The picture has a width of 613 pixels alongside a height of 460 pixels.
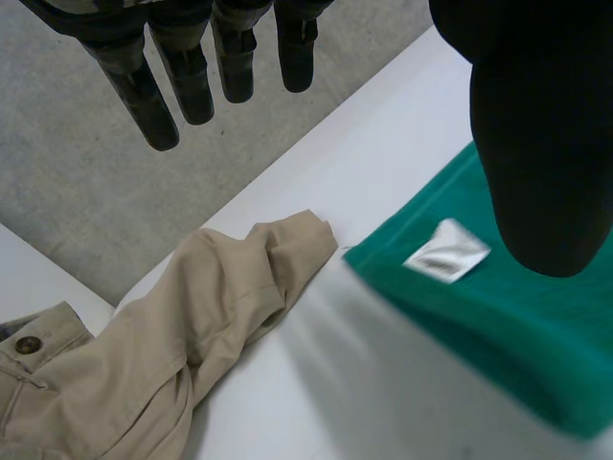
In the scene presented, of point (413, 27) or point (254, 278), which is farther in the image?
point (413, 27)

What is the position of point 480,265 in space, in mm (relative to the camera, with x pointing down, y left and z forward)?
(19, -103, 222)

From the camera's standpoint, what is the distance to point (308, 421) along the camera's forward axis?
21.9 centimetres

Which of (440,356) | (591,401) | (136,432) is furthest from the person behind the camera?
(136,432)

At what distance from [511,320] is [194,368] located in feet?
0.713

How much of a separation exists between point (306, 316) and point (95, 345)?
171 millimetres

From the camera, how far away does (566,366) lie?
0.154m

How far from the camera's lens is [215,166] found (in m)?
0.670

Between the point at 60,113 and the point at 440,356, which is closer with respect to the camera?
the point at 440,356

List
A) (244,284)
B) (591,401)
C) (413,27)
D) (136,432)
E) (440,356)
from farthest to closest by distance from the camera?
(413,27) > (244,284) > (136,432) > (440,356) > (591,401)

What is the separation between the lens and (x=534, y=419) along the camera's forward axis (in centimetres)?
15.2

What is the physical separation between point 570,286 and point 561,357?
0.041m

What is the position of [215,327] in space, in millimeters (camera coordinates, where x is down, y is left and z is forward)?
(76, 75, 304)

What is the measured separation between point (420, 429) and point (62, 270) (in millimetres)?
640

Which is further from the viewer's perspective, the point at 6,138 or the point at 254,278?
the point at 6,138

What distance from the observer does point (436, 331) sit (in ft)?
0.690

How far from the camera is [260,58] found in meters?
0.639

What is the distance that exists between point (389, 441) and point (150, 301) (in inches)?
7.63

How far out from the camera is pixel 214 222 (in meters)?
0.655

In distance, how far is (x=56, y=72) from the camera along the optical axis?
55.5 cm

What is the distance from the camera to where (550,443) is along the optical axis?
14.3 cm

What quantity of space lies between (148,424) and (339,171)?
0.333 metres

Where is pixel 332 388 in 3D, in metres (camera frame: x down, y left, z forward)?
(0.094, -0.015, 0.226)
